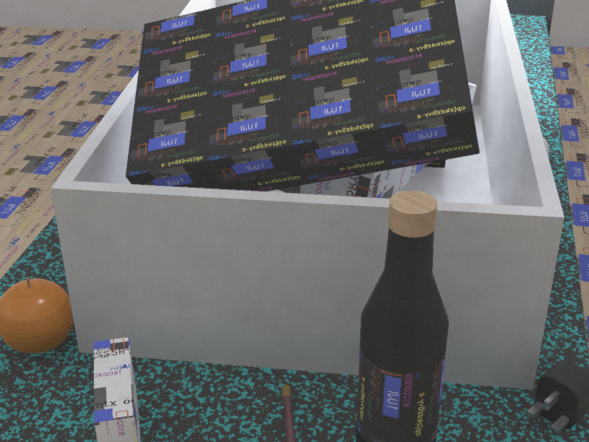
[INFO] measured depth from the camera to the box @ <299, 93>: 72.0 centimetres
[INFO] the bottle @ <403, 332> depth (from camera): 57.3 centimetres
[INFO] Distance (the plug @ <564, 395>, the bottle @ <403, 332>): 19.0 centimetres
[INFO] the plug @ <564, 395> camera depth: 68.6 centimetres
